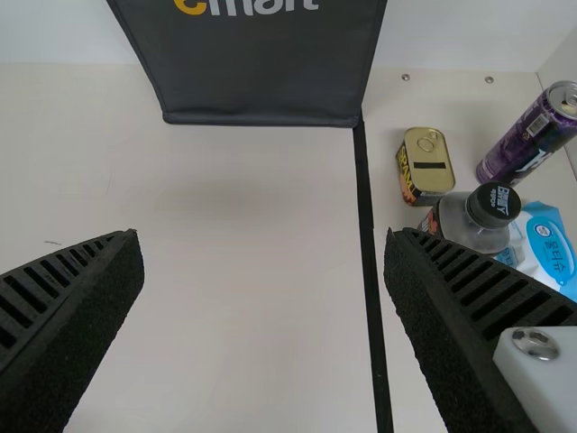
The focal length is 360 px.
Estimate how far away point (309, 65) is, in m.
0.45
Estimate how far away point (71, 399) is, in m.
0.07
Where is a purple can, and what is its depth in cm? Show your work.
Pixel: (545, 128)
Opposite edges: (516, 122), (551, 153)
Span in pixels = √((551 − 516)² + (153 − 122)²) = 47 px
Actual span ≈ 5.4 cm
Depth = focal length × actual span ÷ span in pixels = 360 × 5.4 ÷ 47 = 41.4 cm
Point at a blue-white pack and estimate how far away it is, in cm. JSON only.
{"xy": [539, 252], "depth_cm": 41.2}
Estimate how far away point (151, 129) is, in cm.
54.2
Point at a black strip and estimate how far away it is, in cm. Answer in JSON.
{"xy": [383, 410], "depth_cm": 38.6}
